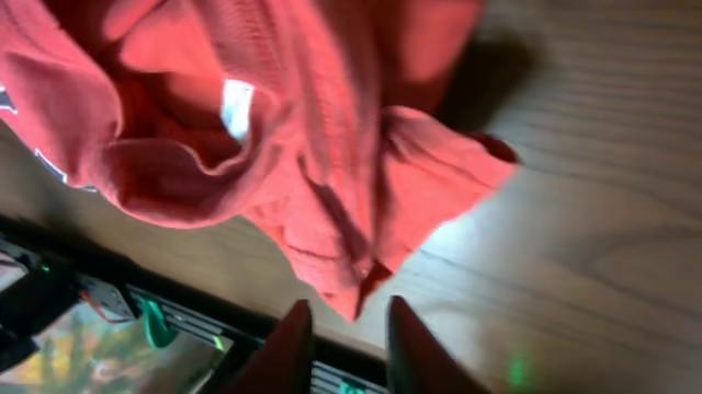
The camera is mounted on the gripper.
Can you tell me the distance from the gripper's fingers to the T-shirt at (328,164)? Use a full sentence. Answer: From the fingertips, the distance to the T-shirt at (328,164) comes to 0.058 meters.
